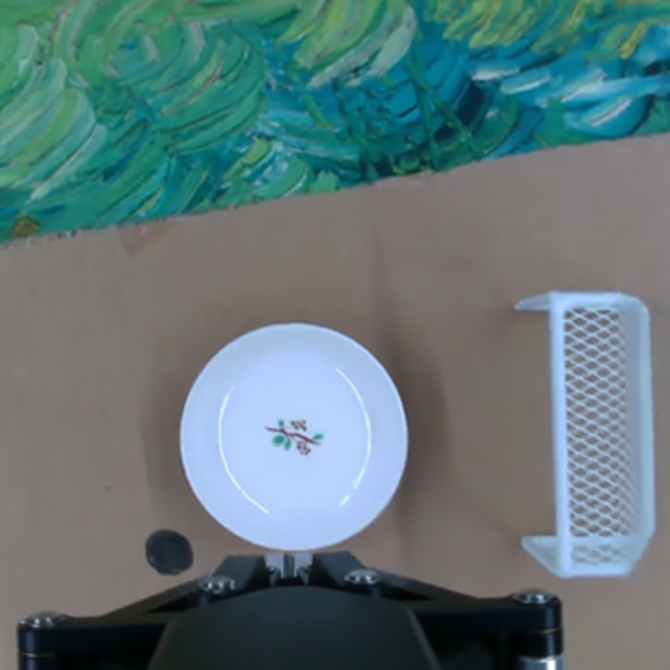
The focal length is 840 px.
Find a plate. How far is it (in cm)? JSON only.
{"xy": [293, 436], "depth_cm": 39.0}
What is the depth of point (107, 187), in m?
0.408
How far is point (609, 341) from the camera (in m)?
0.383
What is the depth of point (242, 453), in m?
0.390
